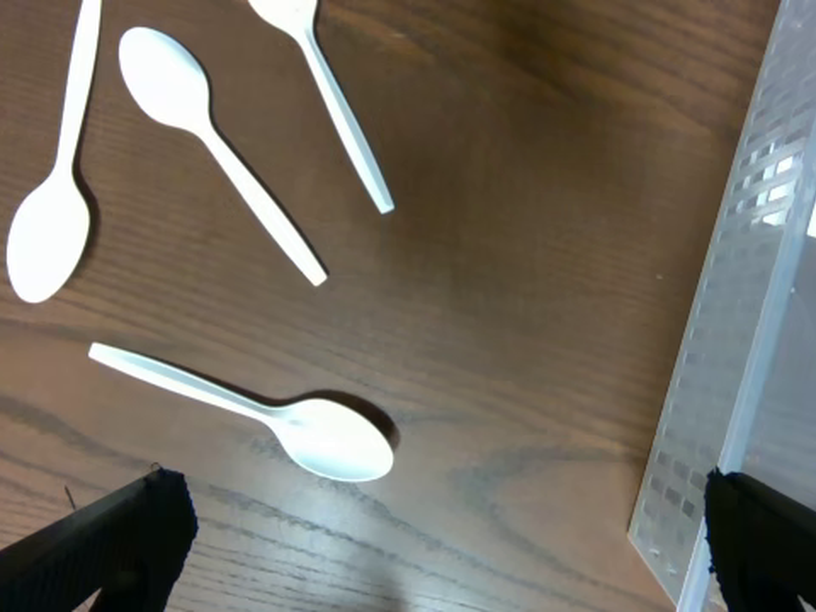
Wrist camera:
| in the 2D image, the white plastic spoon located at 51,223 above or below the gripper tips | Above |
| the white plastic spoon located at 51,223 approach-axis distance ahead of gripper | 198 mm |
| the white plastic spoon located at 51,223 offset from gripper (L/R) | Left 199 mm |
